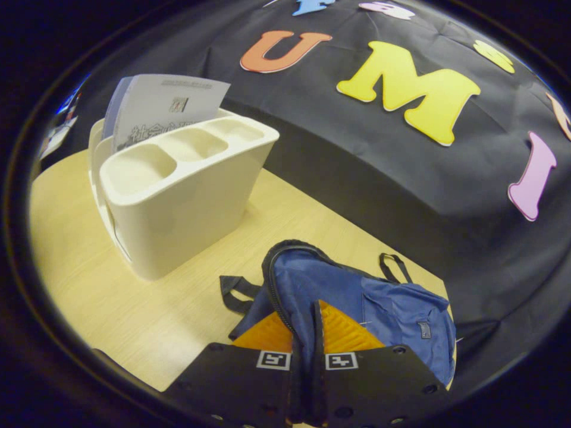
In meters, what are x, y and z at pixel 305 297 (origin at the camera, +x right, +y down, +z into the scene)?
(0.013, 0.069, 0.126)

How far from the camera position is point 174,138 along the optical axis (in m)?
0.19

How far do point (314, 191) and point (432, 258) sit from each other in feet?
1.45

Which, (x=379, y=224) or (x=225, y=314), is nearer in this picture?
(x=225, y=314)

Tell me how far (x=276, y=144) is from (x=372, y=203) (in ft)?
1.11

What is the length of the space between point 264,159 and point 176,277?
22.3 centimetres

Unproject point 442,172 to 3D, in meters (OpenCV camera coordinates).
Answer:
(0.383, -0.125, 0.341)

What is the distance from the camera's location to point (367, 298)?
0.759 ft

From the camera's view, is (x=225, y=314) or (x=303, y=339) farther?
(x=225, y=314)

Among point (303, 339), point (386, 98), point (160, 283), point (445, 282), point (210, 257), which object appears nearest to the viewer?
point (303, 339)

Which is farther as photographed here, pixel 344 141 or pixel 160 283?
pixel 344 141

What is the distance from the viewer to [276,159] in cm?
55.6

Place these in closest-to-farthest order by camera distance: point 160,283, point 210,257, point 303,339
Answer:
1. point 303,339
2. point 160,283
3. point 210,257

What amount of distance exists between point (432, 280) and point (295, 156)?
0.61m

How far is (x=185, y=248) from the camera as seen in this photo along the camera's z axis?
0.22m

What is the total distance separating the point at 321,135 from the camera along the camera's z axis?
46.5 cm

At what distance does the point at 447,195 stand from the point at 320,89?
0.48 metres

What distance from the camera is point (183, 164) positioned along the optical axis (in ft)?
0.51

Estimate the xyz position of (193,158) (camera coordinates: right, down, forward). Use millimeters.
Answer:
(-119, -80, 212)

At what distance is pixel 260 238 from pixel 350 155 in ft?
1.06

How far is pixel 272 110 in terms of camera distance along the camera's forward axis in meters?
0.50

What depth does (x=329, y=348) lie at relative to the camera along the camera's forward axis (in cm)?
7.0

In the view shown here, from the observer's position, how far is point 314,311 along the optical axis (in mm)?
113
